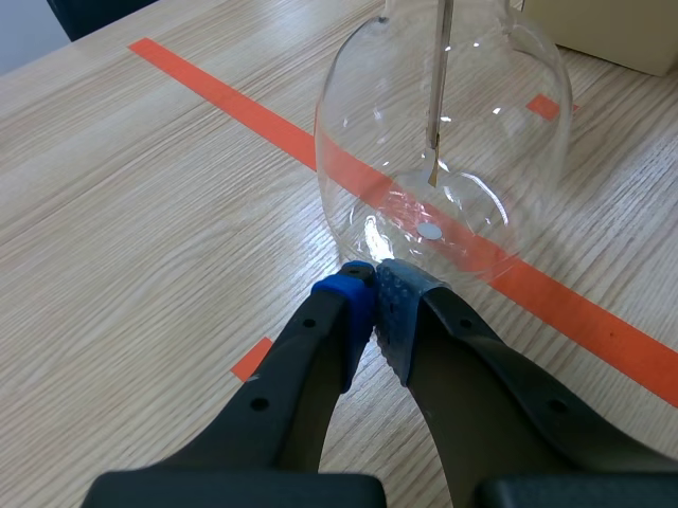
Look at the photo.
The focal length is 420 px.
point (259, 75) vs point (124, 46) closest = point (259, 75)
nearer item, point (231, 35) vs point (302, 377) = point (302, 377)
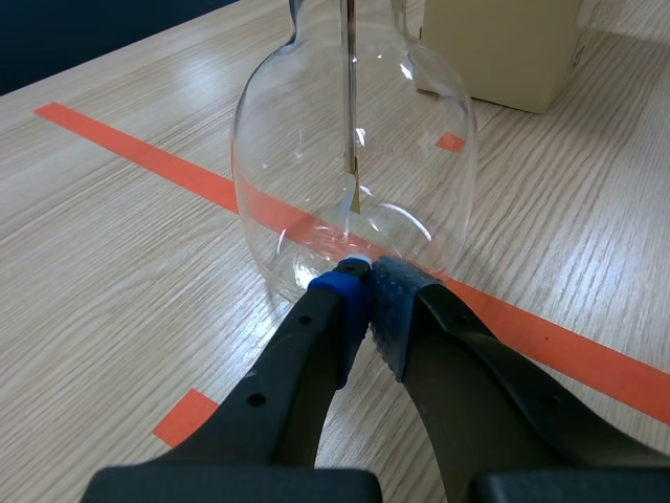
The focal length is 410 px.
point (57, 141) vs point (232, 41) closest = point (57, 141)
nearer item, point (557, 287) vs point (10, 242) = point (557, 287)
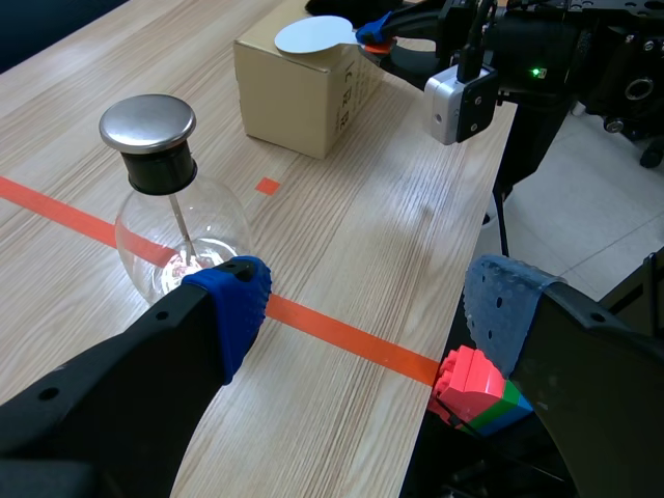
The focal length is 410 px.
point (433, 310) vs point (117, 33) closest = point (433, 310)
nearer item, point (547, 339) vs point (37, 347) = point (547, 339)
